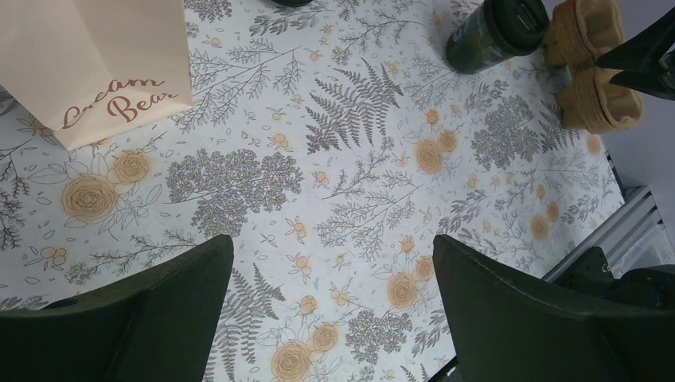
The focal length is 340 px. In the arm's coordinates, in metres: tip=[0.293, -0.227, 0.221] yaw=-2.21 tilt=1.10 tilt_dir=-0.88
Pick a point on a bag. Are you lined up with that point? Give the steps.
Bag: at (95, 64)
Going straight down, the gripper lands at: (249, 247)
Error right in the picture ~ -0.124 m
Error up in the picture ~ 0.120 m
Picture right, in the arm's axes = (cos(yaw), sin(yaw)) = (cos(-2.21), sin(-2.21)) = (-0.597, -0.803)
Picture up, in the arm's axes = (-sin(yaw), cos(yaw)) = (0.803, -0.597)
Move = error right * picture right + error up * picture up = -0.124 * (-0.597, -0.803) + 0.120 * (0.803, -0.597) = (0.170, 0.028) m
New position = tip + move = (0.293, -0.227) + (0.170, 0.028) = (0.463, -0.199) m
Distance to move = sqrt(0.170**2 + 0.028**2) = 0.172 m
Lined up (within 0.02 m)? 0.172 >= 0.02, so no
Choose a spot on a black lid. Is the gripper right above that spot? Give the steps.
Black lid: at (516, 17)
Going straight down, the gripper lands at: (249, 247)
Error right in the picture ~ 0.269 m
Error up in the picture ~ 0.258 m
Picture right, in the arm's axes = (cos(yaw), sin(yaw)) = (cos(-2.21), sin(-2.21)) = (-0.597, -0.803)
Picture up, in the arm's axes = (-sin(yaw), cos(yaw)) = (0.803, -0.597)
Move = error right * picture right + error up * picture up = 0.269 * (-0.597, -0.803) + 0.258 * (0.803, -0.597) = (0.047, -0.370) m
New position = tip + move = (0.293, -0.227) + (0.047, -0.370) = (0.340, -0.597) m
Distance to move = sqrt(0.047**2 + (-0.370)**2) = 0.373 m
Lined up (within 0.02 m)? 0.373 >= 0.02, so no
